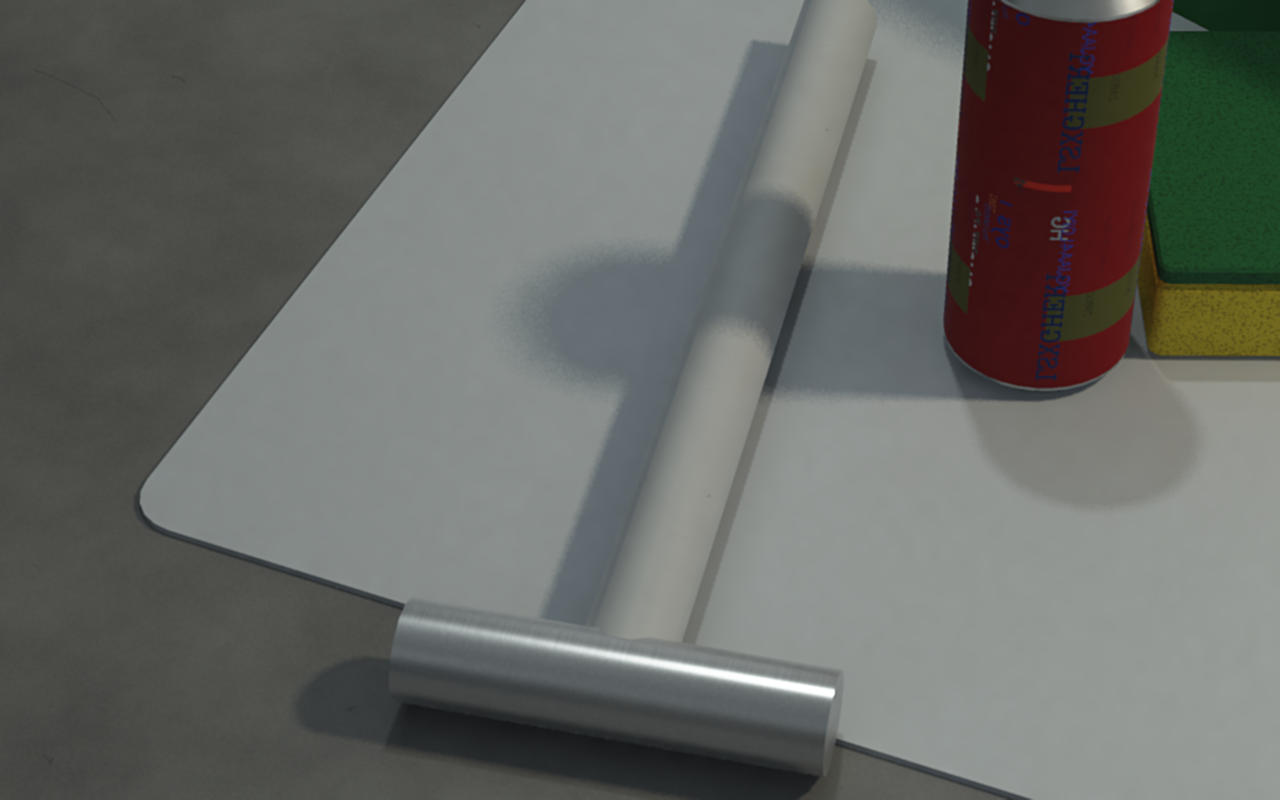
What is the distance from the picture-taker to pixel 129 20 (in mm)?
1025

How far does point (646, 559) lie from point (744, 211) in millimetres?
146

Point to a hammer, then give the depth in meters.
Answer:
[681,492], 0.818 meters

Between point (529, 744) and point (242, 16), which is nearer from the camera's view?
point (529, 744)

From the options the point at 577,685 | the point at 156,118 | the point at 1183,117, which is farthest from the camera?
the point at 156,118

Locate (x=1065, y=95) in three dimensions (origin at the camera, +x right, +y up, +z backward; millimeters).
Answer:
(110, 78, -811)

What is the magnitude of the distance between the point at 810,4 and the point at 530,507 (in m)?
0.220

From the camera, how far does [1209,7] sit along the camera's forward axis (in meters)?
1.008

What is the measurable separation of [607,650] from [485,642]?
0.100ft

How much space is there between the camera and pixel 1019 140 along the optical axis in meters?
0.825

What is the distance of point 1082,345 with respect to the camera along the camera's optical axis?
2.854 ft

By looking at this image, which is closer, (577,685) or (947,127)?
(577,685)

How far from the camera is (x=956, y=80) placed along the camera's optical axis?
3.262 ft

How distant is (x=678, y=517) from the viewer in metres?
0.812

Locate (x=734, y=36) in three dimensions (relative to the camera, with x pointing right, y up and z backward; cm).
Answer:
(3.0, 11.7, -101.3)

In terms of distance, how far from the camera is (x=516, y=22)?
101.9 cm

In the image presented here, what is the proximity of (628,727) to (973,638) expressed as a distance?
0.327ft

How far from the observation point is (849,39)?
97.1cm
